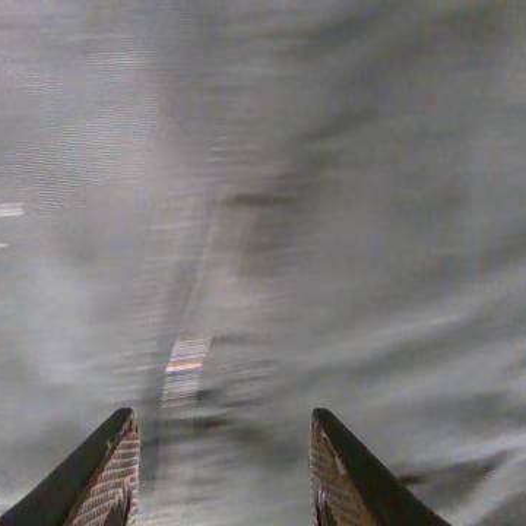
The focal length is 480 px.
Along where the gripper points, the separation between its tips and the white tag at pixel (184, 364) is 68 mm.
The cloth at pixel (373, 219) sits 88 mm from the gripper's fingertips.
